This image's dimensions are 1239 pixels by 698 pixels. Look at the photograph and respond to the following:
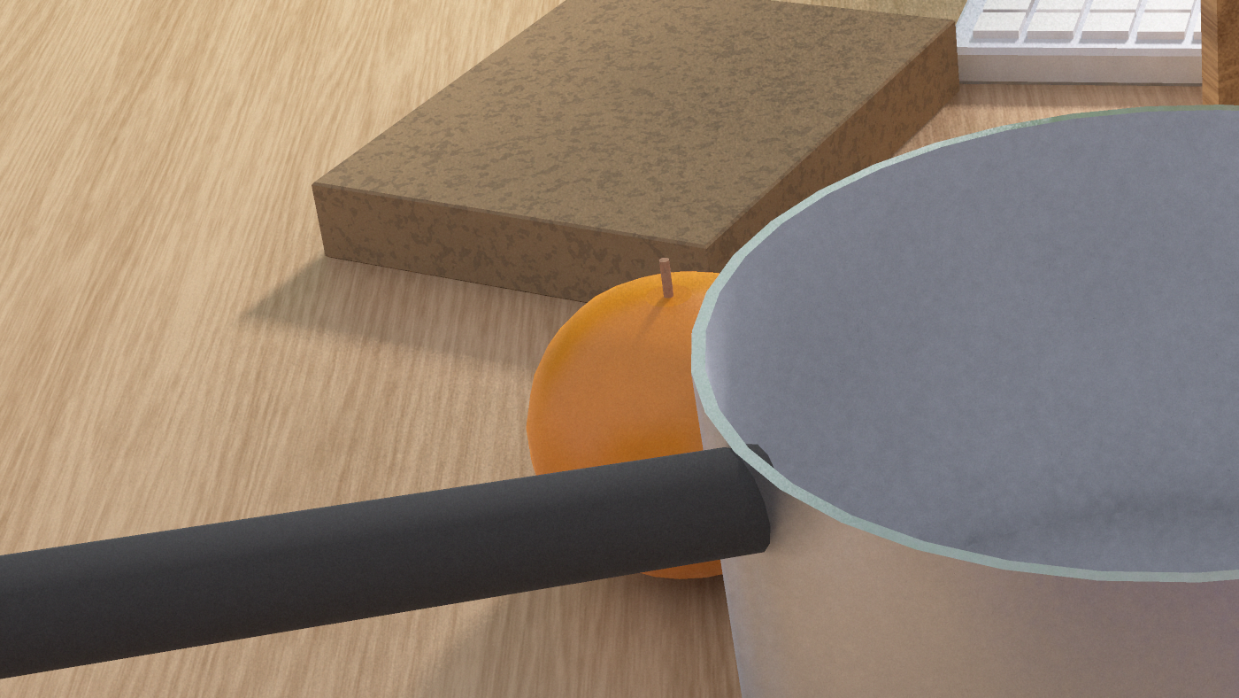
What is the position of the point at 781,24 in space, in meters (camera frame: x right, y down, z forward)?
(0.056, -0.113, 0.948)

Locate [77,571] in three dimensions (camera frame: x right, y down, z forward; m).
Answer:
(-0.096, 0.040, 0.483)

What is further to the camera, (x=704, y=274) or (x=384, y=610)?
(x=704, y=274)

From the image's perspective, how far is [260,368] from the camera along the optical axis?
83.3 centimetres

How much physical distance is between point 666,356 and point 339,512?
0.174m

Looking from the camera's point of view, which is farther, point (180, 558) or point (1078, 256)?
point (1078, 256)

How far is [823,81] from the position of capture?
90.1 centimetres

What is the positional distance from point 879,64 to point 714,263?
131 mm

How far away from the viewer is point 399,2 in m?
1.088

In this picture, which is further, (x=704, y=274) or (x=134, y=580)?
(x=704, y=274)

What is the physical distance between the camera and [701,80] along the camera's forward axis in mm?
914

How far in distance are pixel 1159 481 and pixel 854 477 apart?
0.284 ft

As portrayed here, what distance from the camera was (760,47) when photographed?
93.2cm

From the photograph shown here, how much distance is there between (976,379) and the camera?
67.5 centimetres

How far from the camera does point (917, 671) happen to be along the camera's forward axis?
0.514 metres

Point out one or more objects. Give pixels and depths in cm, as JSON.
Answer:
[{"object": "box", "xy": [634, 141], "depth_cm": 87.8}]

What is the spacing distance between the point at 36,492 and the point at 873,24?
33.6cm

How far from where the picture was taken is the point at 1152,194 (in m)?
0.657
